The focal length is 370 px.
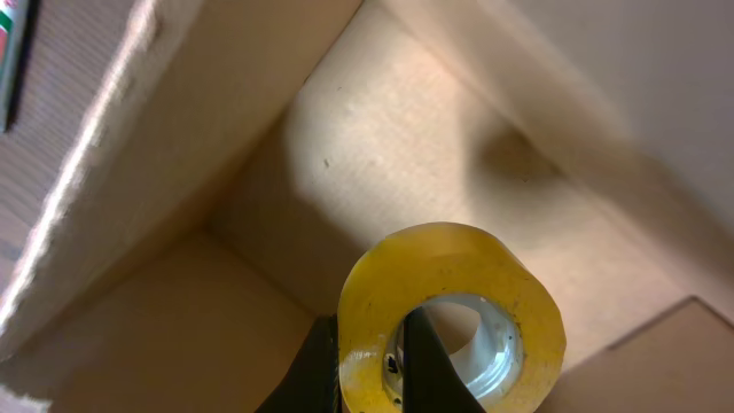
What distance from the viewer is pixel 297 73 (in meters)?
0.137

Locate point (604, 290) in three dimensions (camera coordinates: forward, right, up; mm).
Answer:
(164, 108, -38)

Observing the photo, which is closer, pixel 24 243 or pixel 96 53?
pixel 96 53

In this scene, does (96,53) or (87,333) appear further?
(96,53)

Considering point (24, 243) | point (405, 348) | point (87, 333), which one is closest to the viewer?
point (405, 348)

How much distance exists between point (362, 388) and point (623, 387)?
0.440 ft

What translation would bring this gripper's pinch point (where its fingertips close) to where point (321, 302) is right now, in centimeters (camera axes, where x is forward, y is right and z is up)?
(9.5, -2.1, -1.5)

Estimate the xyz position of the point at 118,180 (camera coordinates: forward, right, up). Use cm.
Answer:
(8.0, -5.3, 0.5)

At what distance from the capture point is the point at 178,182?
0.372 feet

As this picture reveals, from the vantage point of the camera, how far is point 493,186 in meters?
0.157

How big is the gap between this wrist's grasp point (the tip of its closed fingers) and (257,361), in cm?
7.6

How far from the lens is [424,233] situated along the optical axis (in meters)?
0.090

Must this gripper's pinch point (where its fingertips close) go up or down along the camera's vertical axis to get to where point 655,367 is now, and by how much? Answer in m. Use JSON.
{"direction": "down", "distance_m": 0.032}

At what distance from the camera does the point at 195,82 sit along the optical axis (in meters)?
0.080

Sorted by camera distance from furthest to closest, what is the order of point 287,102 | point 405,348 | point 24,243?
point 24,243
point 287,102
point 405,348

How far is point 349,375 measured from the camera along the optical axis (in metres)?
0.085

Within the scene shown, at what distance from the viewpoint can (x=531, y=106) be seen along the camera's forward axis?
0.138m

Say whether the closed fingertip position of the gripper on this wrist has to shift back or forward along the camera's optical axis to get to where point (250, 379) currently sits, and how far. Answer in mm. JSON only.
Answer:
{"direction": "forward", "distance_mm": 48}

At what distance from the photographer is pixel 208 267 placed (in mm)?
169

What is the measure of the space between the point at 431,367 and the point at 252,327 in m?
0.117

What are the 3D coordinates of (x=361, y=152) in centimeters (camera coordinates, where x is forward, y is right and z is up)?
(16.1, -0.1, 2.3)

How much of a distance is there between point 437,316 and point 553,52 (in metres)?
0.124

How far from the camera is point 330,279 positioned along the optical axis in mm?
185

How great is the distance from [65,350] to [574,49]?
18.2cm

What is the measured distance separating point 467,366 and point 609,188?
94 millimetres

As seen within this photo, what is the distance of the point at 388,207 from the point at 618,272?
0.104 m

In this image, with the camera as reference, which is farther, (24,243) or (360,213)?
(24,243)
